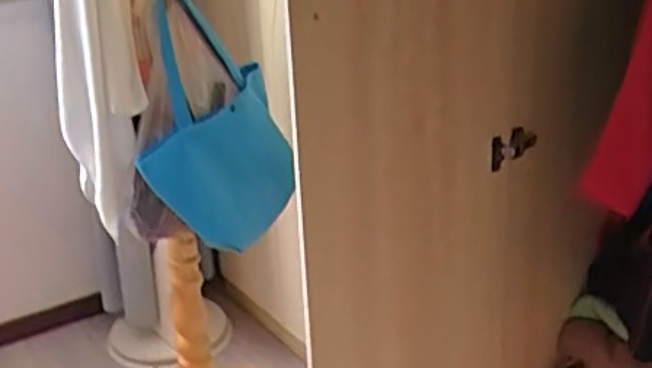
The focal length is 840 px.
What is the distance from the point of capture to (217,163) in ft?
4.599

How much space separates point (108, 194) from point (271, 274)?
1.797 feet

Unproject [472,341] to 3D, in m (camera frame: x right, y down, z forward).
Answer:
(0.250, 0.269, 1.439)

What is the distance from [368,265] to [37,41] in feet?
4.042

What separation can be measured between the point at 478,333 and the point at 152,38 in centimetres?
76.4

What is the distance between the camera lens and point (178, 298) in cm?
165.2

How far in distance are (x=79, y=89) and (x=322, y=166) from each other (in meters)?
0.490

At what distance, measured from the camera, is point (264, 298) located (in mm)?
2006

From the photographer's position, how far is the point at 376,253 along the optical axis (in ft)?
4.300

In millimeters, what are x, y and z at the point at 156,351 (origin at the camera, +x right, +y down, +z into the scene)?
(-415, 409, 2036)

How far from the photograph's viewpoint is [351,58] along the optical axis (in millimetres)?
1149

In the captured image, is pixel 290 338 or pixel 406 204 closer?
pixel 406 204

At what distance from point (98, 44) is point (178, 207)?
310mm

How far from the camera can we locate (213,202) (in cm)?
140.6

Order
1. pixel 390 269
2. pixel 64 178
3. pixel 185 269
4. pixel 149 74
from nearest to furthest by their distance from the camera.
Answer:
pixel 390 269
pixel 149 74
pixel 185 269
pixel 64 178

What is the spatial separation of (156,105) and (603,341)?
0.864m

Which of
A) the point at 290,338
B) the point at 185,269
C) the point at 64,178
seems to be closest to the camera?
the point at 185,269

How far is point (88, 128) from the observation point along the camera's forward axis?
1463 millimetres

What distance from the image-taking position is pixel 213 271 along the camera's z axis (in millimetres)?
2173

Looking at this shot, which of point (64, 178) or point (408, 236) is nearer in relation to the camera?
point (408, 236)

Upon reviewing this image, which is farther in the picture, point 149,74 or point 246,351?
point 246,351

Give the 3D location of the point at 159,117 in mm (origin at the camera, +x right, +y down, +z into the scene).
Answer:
(-290, -116, 1449)

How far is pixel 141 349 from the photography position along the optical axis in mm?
2055
